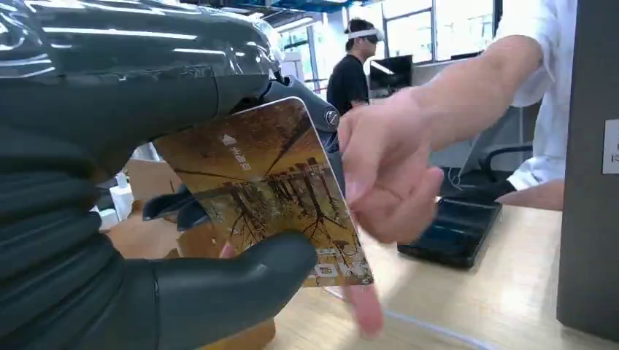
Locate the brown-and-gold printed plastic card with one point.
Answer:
(270,194)

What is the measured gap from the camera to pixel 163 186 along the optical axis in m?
0.289
